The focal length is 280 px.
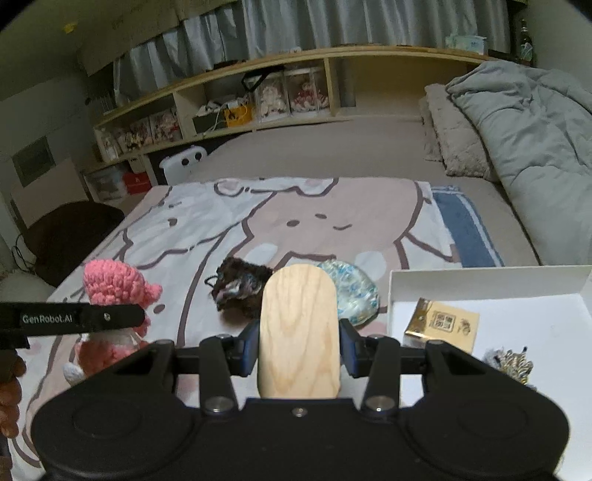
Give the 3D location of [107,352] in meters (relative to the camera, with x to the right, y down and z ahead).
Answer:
(-0.139, 0.068, 0.152)

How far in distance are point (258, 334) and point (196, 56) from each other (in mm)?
1587

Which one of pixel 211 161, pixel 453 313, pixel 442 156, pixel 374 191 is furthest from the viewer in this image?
pixel 211 161

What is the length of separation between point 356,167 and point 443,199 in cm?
26.2

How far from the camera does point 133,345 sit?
17.2cm

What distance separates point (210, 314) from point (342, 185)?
1.193ft

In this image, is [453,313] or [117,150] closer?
[453,313]

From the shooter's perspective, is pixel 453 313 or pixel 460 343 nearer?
pixel 460 343

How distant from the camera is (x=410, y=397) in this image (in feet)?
0.72

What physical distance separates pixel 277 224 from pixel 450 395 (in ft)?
1.46

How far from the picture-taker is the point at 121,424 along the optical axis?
4.1 cm

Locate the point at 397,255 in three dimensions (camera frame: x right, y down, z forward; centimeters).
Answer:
(13.5, -0.2, 37.5)

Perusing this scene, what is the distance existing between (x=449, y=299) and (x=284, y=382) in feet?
0.88

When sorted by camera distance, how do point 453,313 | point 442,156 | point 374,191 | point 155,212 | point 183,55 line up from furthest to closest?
point 183,55
point 442,156
point 155,212
point 374,191
point 453,313

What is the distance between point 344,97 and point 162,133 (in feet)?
3.12

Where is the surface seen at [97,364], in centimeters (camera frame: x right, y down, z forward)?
(-14.8, 7.8, 14.7)

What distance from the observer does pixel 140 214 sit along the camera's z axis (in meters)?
0.59

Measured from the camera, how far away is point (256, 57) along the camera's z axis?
3.528 ft

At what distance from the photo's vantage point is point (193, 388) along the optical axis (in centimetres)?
25.8

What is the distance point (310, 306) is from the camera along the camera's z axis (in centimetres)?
12.7

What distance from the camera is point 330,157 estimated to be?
28.24 inches

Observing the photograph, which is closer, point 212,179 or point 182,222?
point 182,222

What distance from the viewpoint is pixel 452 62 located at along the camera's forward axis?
86.2cm
